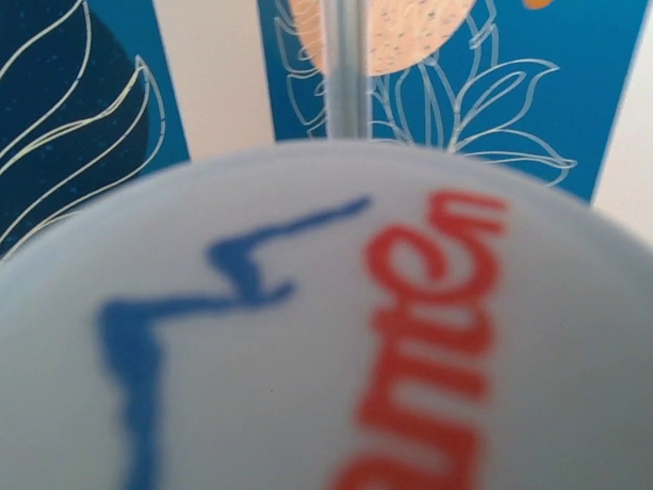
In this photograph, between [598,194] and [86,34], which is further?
[598,194]

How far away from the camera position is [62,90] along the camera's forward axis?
236 millimetres

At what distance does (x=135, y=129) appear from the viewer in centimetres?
28.0

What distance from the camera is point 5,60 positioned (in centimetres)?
21.1

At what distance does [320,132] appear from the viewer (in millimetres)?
481

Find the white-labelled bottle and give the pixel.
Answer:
(328,341)

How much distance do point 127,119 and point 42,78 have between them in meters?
0.054

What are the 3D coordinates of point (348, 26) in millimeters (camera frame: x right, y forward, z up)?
(24, 443, 233)

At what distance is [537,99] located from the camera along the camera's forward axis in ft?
1.336

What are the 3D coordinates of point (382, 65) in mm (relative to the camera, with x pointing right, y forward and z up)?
(63, 469, 202)

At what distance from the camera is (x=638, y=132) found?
0.378m

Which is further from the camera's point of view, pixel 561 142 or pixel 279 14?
pixel 561 142

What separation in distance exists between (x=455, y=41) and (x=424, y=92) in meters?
0.059

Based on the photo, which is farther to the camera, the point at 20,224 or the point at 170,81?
the point at 170,81

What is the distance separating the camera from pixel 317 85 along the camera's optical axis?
0.458 m

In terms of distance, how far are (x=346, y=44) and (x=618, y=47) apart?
0.253m

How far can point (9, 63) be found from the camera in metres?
0.212

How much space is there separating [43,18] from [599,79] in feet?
1.402
